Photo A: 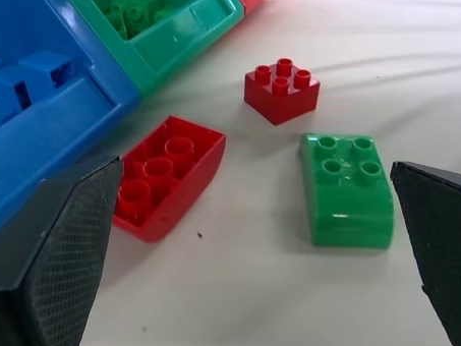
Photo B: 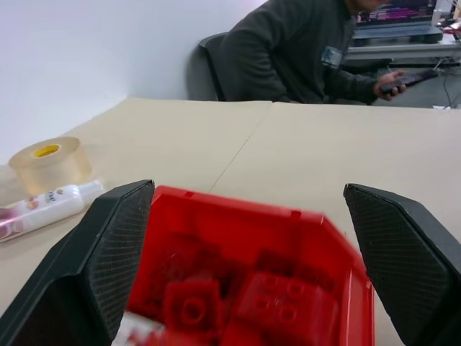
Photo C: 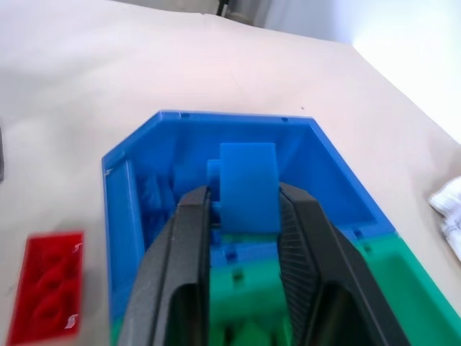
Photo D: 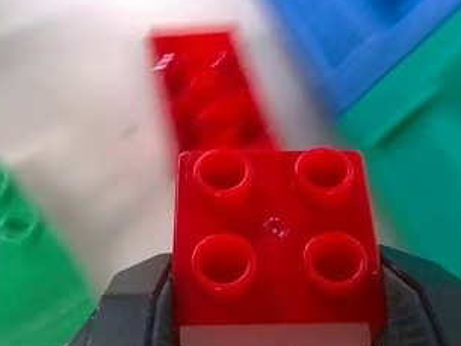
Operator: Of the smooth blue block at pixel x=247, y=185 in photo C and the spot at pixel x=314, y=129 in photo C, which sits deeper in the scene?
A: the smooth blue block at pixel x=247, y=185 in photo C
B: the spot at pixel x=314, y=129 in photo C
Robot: B: the spot at pixel x=314, y=129 in photo C
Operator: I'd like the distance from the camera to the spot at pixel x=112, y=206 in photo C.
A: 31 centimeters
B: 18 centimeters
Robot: B: 18 centimeters
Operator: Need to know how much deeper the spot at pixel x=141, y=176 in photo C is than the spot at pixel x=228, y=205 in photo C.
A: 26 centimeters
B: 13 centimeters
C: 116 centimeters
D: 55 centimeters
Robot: B: 13 centimeters
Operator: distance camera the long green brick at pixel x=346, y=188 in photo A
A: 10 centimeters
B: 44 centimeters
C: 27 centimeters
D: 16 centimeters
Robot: D: 16 centimeters
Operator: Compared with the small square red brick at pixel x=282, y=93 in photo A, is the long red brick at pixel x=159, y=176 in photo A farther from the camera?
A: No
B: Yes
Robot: A: No
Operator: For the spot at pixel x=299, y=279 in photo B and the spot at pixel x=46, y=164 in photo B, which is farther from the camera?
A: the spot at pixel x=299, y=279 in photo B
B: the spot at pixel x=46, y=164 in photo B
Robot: B: the spot at pixel x=46, y=164 in photo B
